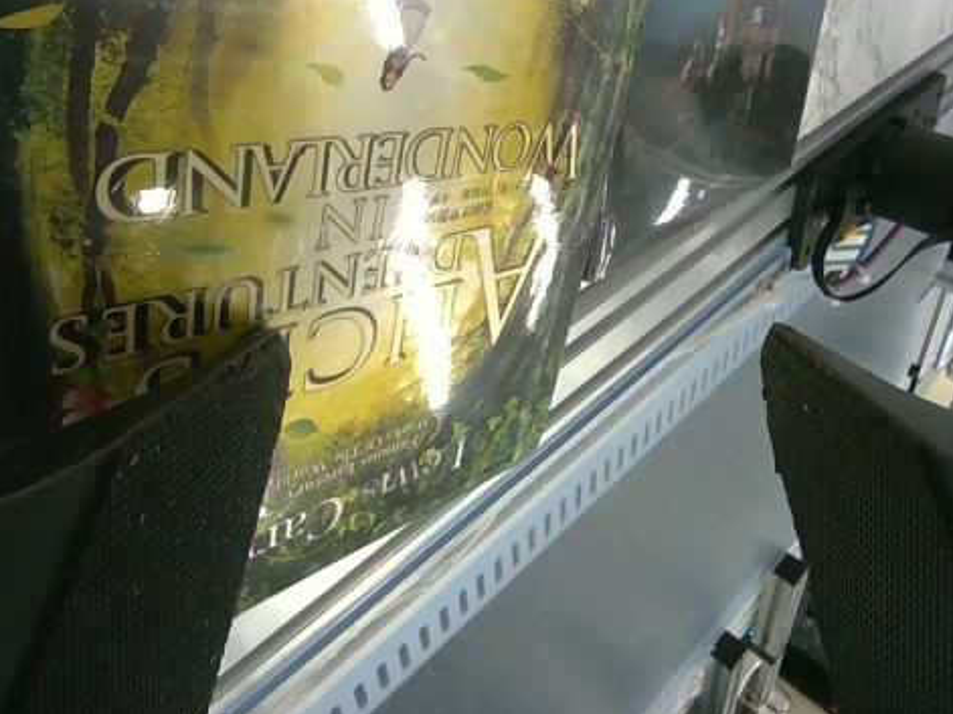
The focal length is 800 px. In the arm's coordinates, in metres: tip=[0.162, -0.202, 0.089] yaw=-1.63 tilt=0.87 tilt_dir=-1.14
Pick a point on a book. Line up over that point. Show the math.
Book: at (288, 25)
Going straight down, the gripper lands at: (406, 275)
Error right in the picture ≈ -0.020 m
Error up in the picture ≈ 0.058 m
Picture right, in the arm's axes = (cos(yaw), sin(yaw)) = (cos(-1.63), sin(-1.63)) = (-0.059, -0.998)
Picture up, in the arm's axes = (-sin(yaw), cos(yaw)) = (0.998, -0.059)
Move = error right · picture right + error up · picture up = -0.020 · (-0.059, -0.998) + 0.058 · (0.998, -0.059) = (0.059, 0.017) m
Goal = tip + move = (0.162, -0.202) + (0.059, 0.017) = (0.221, -0.185) m
Length of the move = √(0.059² + 0.017²) = 0.061 m
Lined up before moving (within 0.02 m)? 0.061 ≥ 0.02, so no
